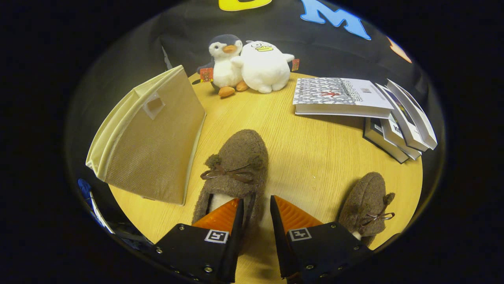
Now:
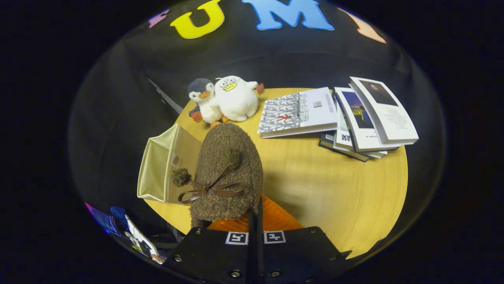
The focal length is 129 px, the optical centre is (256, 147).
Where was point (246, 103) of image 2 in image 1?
[280, 70]
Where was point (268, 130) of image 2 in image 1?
[311, 102]
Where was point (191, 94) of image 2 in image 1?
[213, 44]
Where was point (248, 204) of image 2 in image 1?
on the gripper
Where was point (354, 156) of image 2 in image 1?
[395, 155]
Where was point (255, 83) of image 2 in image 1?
[291, 57]
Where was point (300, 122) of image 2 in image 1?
[353, 100]
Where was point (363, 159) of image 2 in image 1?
[401, 160]
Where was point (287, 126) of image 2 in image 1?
[338, 101]
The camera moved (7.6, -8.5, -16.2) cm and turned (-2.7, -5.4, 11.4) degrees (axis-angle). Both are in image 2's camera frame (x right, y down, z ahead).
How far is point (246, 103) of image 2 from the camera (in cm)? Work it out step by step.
In image 1: (280, 70)
Lens distortion: too large to triangulate
Estimated depth ≈ 42.5 cm
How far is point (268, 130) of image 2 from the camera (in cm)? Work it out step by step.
In image 1: (311, 102)
Lens distortion: too large to triangulate
Estimated depth ≈ 38.8 cm
